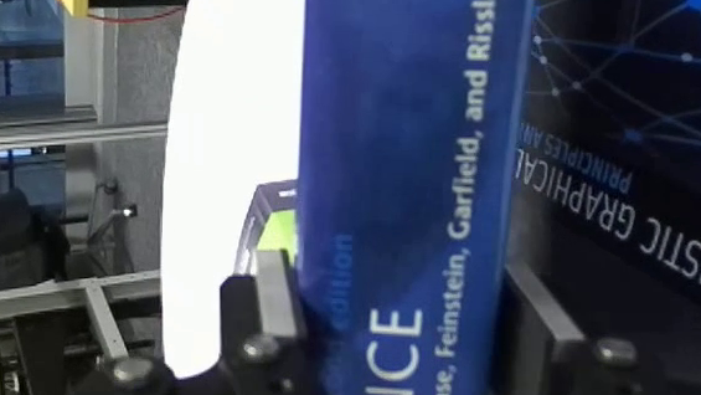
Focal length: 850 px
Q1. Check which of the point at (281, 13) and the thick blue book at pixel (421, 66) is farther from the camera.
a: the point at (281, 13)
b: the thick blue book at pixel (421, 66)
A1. a

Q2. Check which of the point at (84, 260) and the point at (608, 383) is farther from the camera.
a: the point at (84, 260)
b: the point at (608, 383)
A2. a

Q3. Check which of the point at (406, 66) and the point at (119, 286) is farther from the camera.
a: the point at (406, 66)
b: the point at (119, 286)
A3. b

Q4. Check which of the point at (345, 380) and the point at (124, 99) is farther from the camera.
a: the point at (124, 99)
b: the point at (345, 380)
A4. a

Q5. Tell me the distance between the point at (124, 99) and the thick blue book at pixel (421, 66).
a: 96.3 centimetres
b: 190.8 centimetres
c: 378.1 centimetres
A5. c

